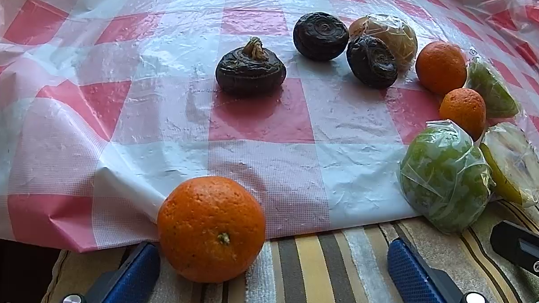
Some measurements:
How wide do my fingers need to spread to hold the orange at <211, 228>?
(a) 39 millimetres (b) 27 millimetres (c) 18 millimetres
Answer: (a)
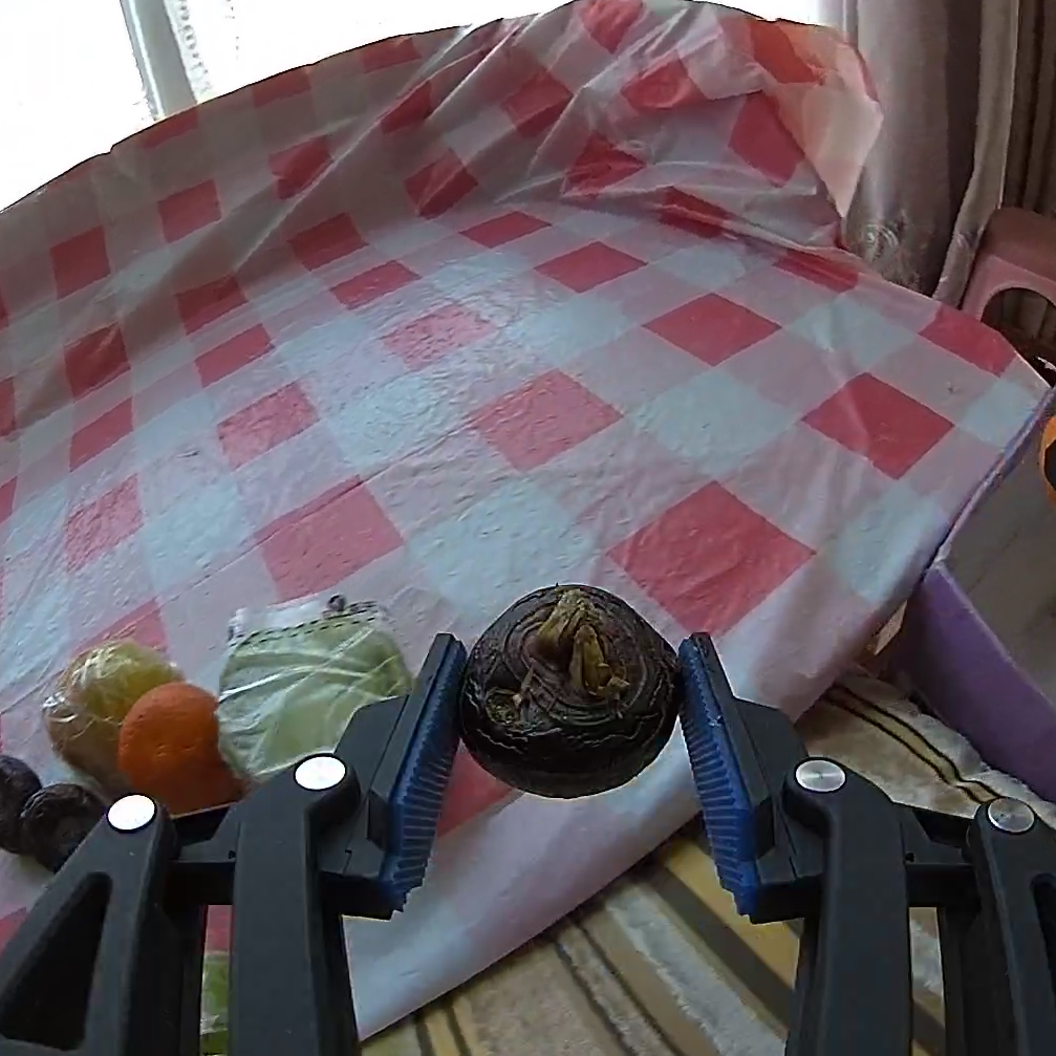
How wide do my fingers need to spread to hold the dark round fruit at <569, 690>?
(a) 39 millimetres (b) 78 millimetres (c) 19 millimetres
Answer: (a)
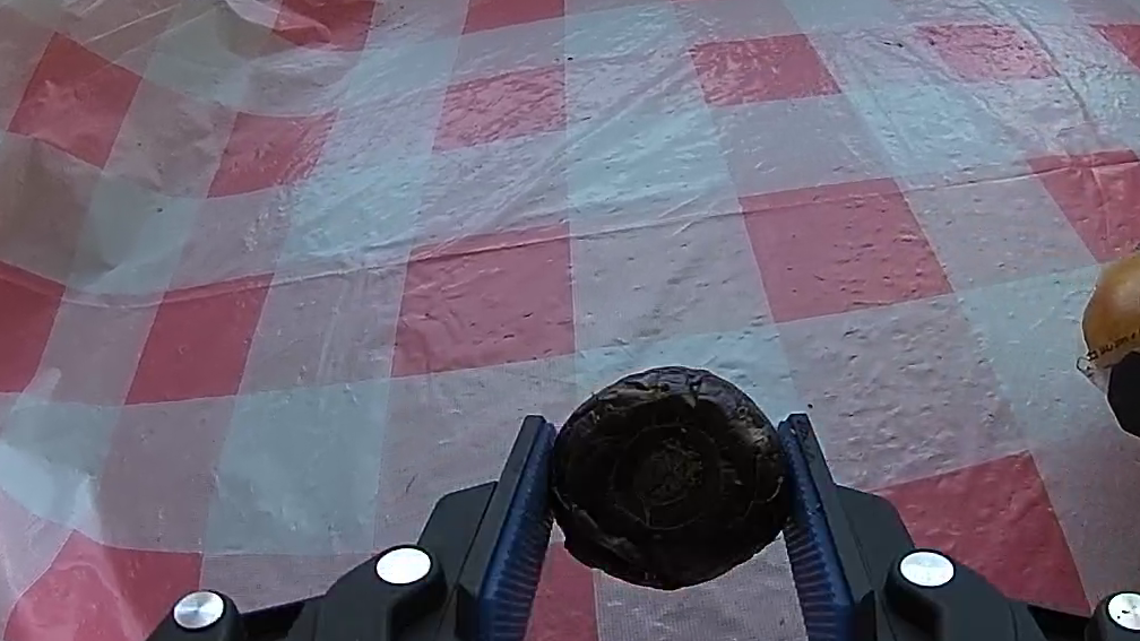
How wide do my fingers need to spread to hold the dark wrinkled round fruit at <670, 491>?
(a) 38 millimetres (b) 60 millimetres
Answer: (a)
